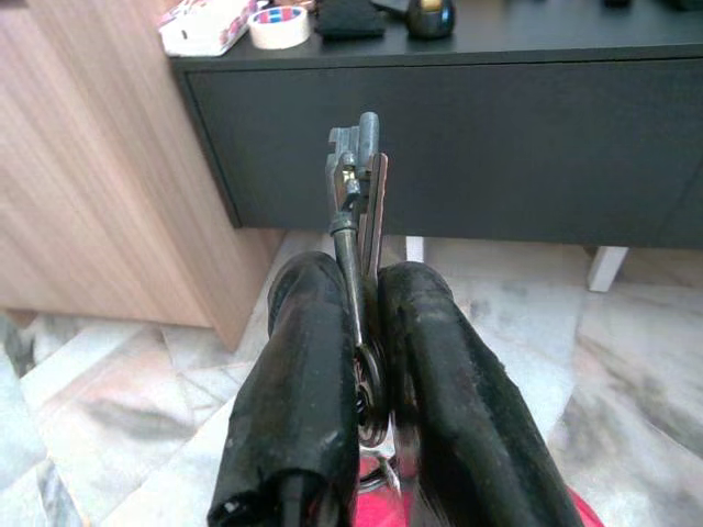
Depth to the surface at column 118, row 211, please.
69.9 centimetres
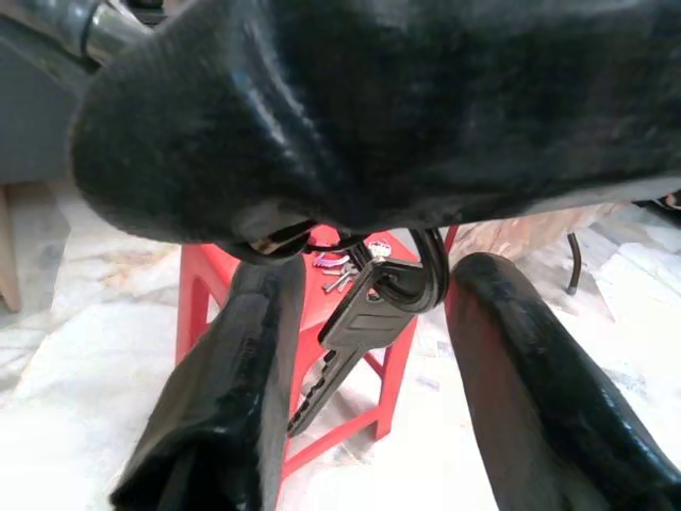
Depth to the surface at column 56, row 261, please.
113.4 centimetres
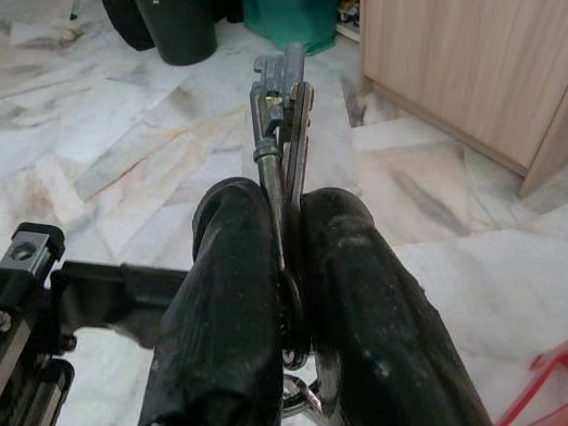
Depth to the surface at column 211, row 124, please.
140.4 centimetres
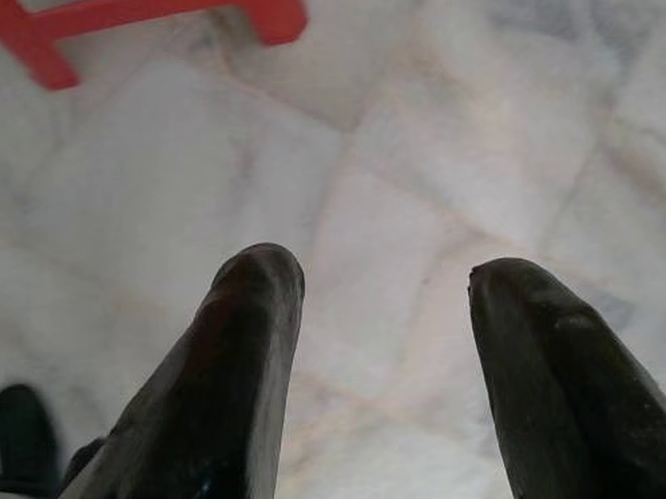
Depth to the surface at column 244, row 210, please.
68.1 centimetres
